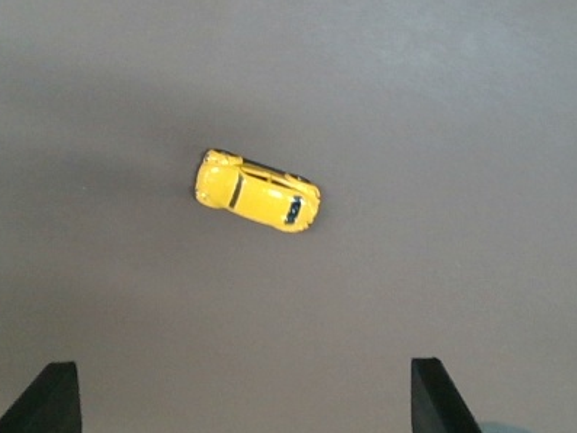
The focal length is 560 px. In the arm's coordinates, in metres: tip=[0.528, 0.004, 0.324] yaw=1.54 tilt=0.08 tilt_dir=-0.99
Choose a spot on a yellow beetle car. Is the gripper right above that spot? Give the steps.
Yellow beetle car: pixel (272, 196)
Spot straight below the gripper: (291, 171)
Gap right in the image ≈ -0.015 m
Gap up in the image ≈ -0.015 m
Image right, in the arm's axes = (cos(yaw), sin(yaw)) = (cos(1.54), sin(1.54)) = (0.031, 1.000)
Image up, in the arm's axes = (-sin(yaw), cos(yaw)) = (-1.000, 0.031)
Move = gap right × image right + gap up × image up = -0.015 × (0.031, 1.000) + (-0.015) × (-1.000, 0.031) = (0.015, -0.015) m
New position = tip + move = (0.528, 0.004) + (0.015, -0.015) = (0.543, -0.011) m
Distance to move = √(0.015² + (-0.015)²) = 0.021 m
Lined up (within 0.02 m)? 0.021 ≥ 0.02, so no
